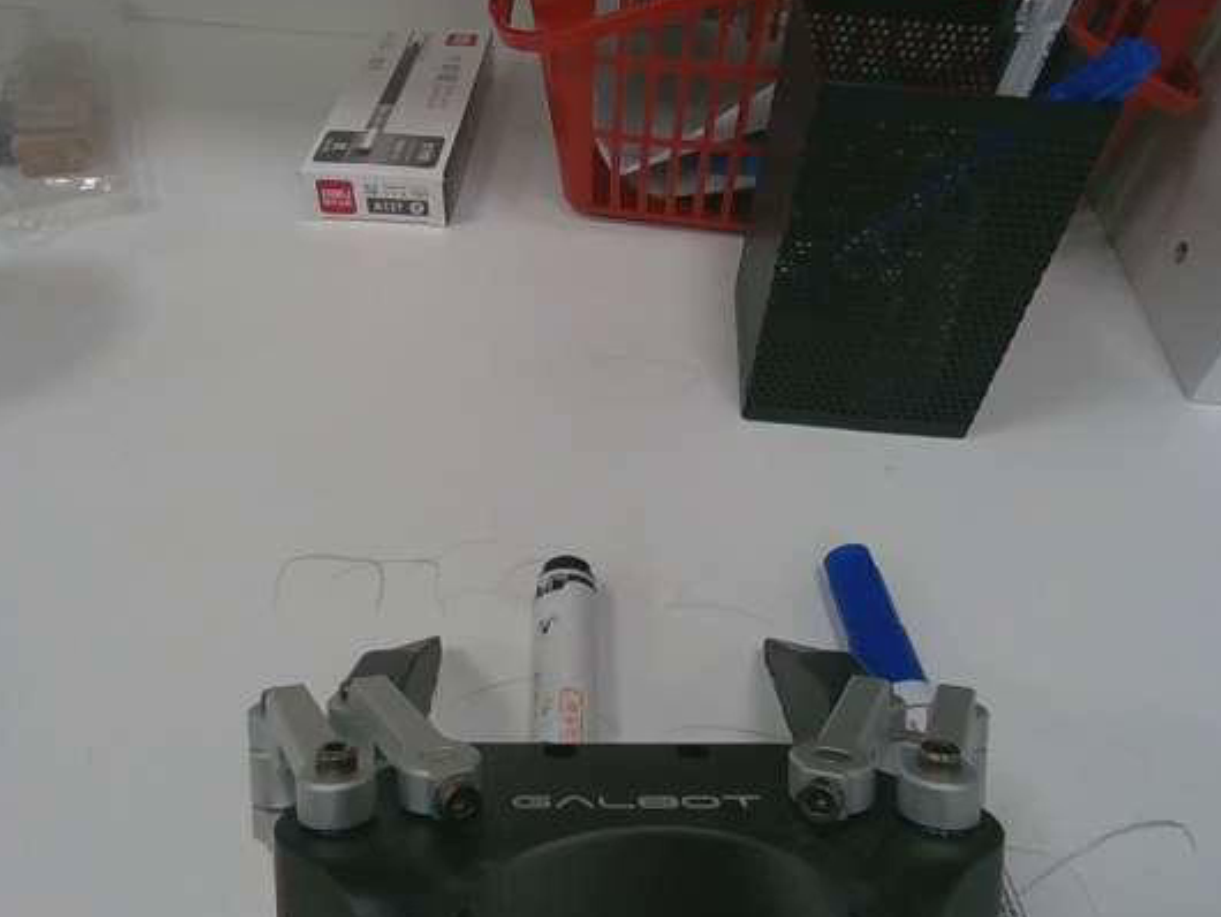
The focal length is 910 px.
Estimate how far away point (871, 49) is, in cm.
26.6
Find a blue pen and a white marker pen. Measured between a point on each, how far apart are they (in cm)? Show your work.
Blue pen: pixel (871, 616), depth: about 22.3 cm
White marker pen: pixel (565, 655), depth: about 21.3 cm
Difference in the image plane: about 7.6 cm
Depth difference = 22.3 - 21.3 = 1.0 cm
Straight-line distance = sqrt(difference in the image plane^2 + depth difference^2) = sqrt(7.6^2 + 1.0^2) = 7.7 cm
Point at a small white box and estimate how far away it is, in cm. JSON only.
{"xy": [399, 130], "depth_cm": 37.4}
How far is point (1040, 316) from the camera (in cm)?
33.1
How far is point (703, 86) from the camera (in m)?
0.312
